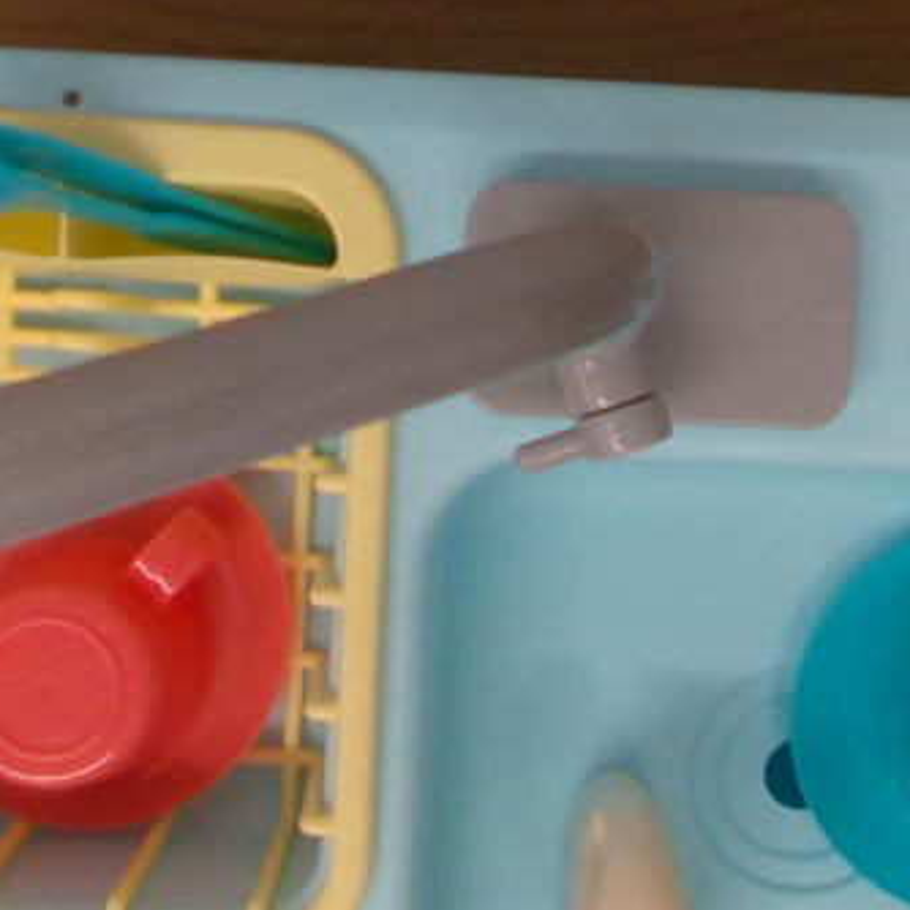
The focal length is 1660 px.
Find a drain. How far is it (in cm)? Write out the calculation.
Pixel: (753, 818)
Edges: (730, 694), (787, 887)
Apparent span = sqrt((787 - 730)^2 + (887 - 694)^2) = 201 px
Physical span: about 5.3 cm
Distance from the camera = focal length * physical span / apparent span = 1660 * 5.3 / 201 = 43.8 cm
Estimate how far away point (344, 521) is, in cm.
36.5
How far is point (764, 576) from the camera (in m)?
0.434
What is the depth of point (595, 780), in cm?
43.0
